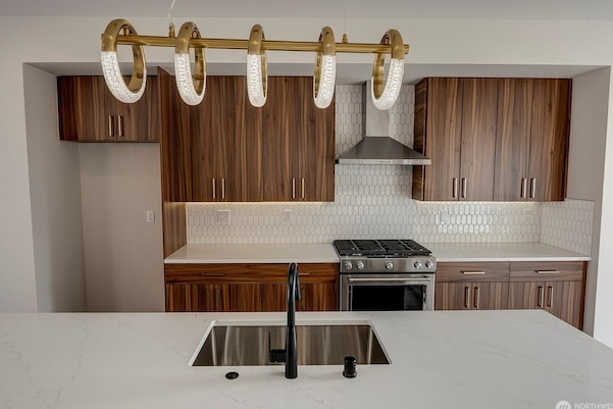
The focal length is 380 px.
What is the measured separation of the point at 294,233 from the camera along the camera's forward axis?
3770mm

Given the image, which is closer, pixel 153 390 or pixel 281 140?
pixel 153 390

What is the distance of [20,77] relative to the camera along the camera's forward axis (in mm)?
2816

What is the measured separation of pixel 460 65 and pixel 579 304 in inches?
89.5

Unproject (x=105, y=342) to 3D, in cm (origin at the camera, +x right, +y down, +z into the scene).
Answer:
(-83, 57, 155)

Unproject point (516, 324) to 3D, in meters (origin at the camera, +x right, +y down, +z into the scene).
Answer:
(0.98, 0.56, 1.75)

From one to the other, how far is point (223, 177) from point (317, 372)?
2379 millimetres

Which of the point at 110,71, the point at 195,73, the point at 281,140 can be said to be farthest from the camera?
the point at 281,140

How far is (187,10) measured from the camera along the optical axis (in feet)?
8.90

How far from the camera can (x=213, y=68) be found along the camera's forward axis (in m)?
3.06

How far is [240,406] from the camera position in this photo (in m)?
1.14

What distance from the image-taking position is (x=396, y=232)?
150 inches

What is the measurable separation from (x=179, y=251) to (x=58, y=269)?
1.01 m

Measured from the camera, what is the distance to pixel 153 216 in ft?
12.0

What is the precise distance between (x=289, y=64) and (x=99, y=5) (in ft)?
4.51

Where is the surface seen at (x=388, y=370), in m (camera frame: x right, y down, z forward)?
(0.29, 0.59, 1.34)

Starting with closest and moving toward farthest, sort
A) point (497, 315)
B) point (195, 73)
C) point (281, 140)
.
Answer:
point (195, 73)
point (497, 315)
point (281, 140)

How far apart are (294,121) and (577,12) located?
228 cm

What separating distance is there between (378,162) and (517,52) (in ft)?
4.39

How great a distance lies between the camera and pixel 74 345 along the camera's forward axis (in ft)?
4.98

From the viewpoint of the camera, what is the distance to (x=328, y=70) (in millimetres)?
1242

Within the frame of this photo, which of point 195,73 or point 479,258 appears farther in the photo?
point 479,258
